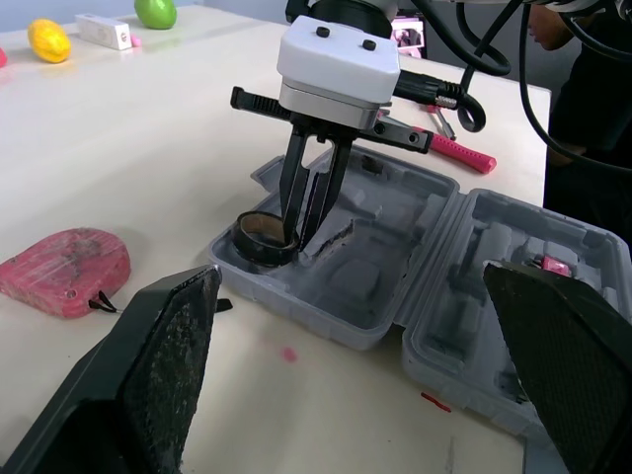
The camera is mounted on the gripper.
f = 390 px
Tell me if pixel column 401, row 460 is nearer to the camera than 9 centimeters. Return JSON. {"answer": false}
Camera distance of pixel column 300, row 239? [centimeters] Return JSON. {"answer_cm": 23.8}
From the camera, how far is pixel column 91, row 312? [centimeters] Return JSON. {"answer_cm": 20.8}
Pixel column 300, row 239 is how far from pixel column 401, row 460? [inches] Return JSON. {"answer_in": 5.0}
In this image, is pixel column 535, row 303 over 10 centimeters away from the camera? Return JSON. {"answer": false}
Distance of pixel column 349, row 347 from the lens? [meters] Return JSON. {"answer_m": 0.210}
